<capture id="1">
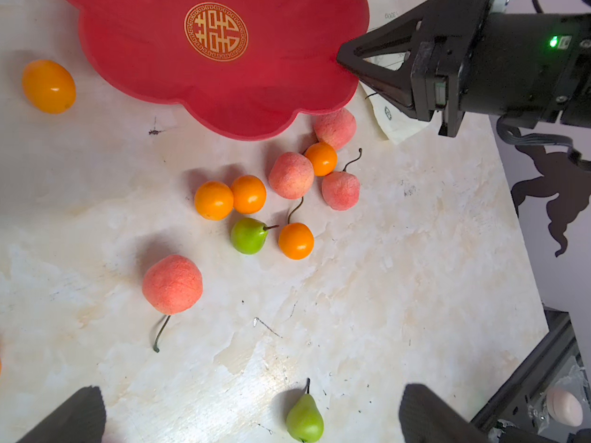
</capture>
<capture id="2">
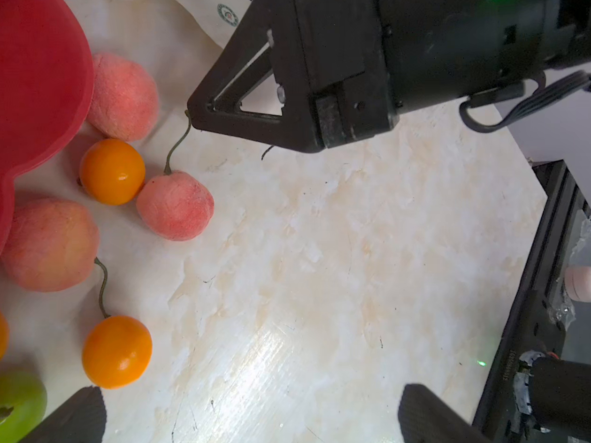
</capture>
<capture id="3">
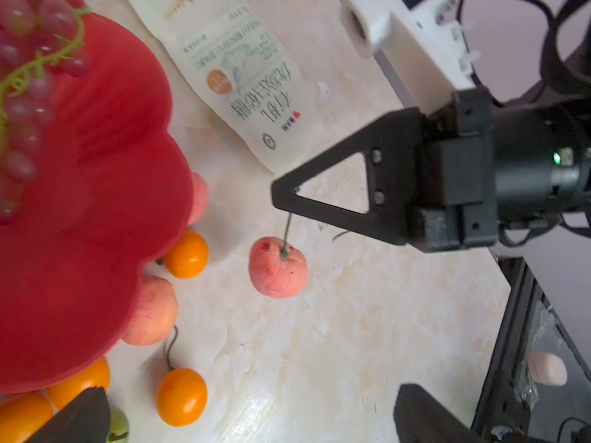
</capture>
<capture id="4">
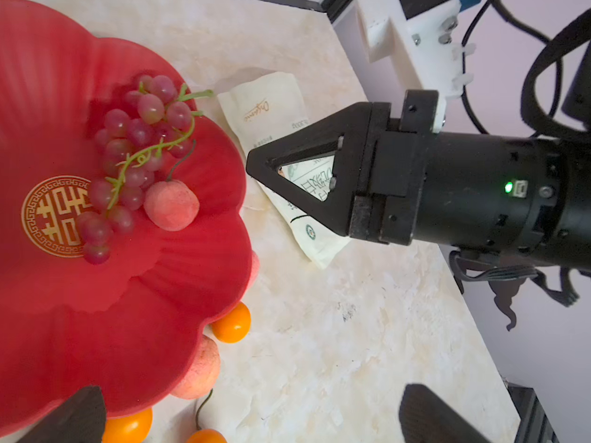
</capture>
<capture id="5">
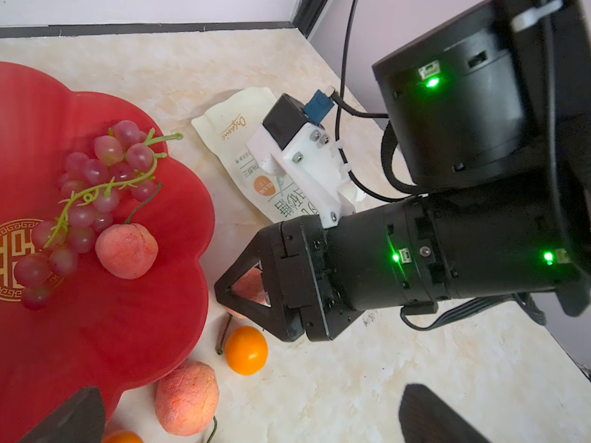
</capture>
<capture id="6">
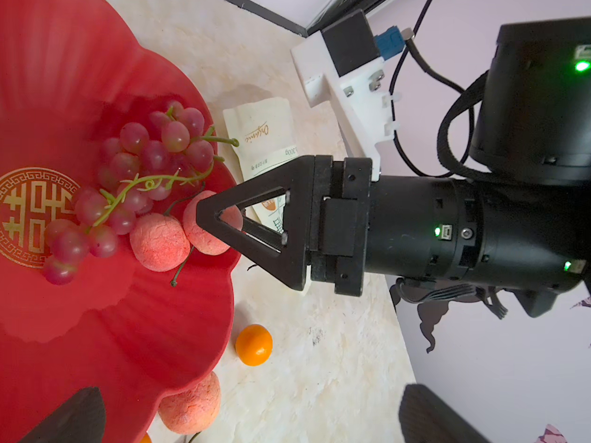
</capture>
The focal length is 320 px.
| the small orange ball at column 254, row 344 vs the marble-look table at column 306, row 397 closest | The small orange ball. |
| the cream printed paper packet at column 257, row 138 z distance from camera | 0.34 m. |
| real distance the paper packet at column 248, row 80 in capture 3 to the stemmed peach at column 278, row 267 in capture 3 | 0.21 m. |
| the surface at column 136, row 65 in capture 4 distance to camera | 0.23 m. |
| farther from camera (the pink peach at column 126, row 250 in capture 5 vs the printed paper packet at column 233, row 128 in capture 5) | The printed paper packet. |
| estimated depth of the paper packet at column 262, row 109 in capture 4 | 0.35 m. |
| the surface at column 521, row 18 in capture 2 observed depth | 0.11 m. |
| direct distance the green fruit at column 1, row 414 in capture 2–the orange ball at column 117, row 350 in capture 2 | 0.05 m. |
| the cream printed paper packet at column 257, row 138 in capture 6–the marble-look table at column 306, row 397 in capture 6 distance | 0.27 m. |
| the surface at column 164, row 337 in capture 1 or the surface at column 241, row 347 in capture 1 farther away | The surface at column 241, row 347 in capture 1. |
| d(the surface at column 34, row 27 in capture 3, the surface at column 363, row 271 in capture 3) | 0.33 m. |
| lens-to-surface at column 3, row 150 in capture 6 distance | 0.16 m. |
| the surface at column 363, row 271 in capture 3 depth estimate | 0.36 m. |
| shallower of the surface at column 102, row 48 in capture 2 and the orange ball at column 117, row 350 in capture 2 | The orange ball at column 117, row 350 in capture 2. |
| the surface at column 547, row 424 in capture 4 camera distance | 0.59 m. |
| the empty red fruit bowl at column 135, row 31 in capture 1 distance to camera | 0.24 m. |
